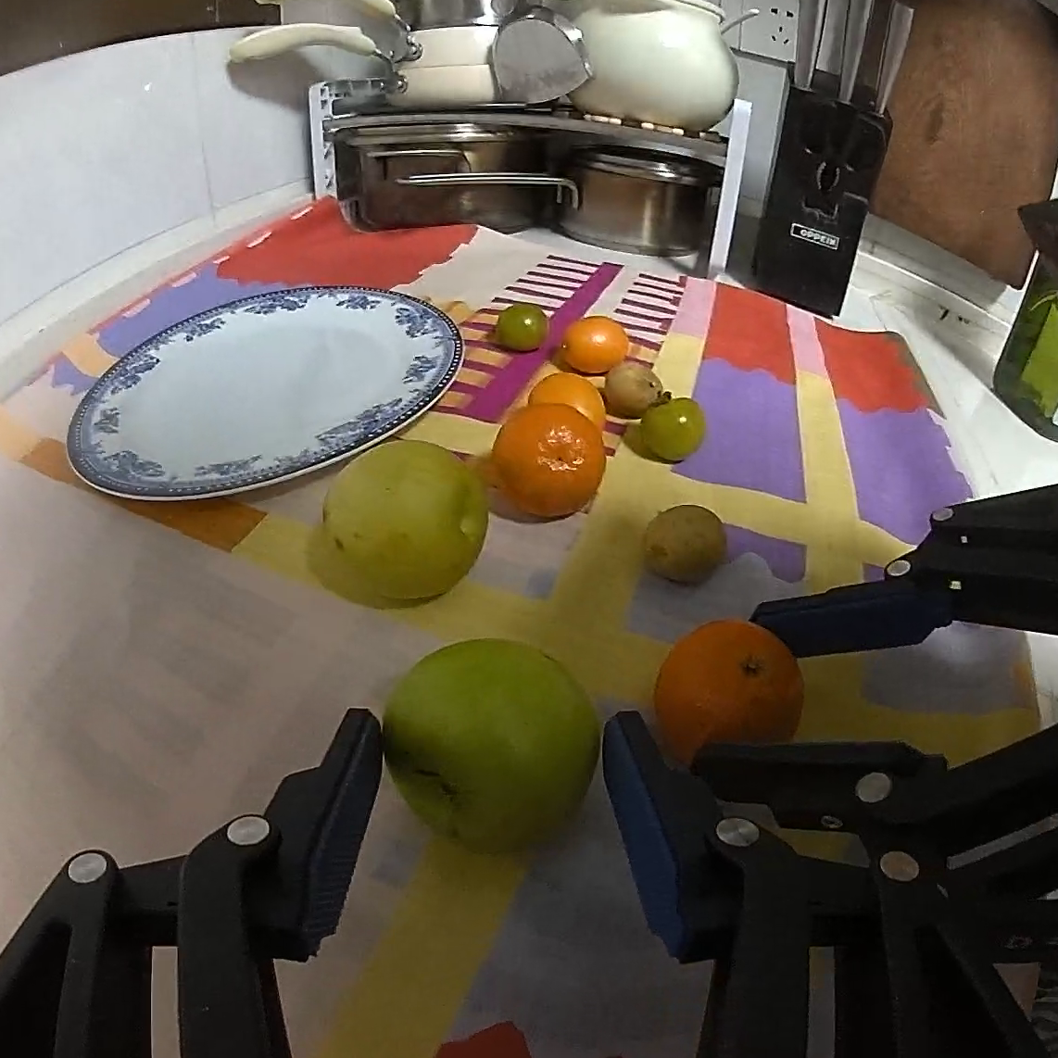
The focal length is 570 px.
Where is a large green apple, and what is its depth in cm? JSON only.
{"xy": [490, 726], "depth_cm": 10.7}
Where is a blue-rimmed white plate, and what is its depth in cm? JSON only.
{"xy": [269, 387], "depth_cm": 27.1}
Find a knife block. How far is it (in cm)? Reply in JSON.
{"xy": [830, 153], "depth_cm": 28.8}
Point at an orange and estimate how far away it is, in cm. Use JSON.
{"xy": [727, 685], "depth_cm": 12.8}
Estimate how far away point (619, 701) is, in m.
0.16
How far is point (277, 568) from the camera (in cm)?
19.3
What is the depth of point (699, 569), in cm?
18.1
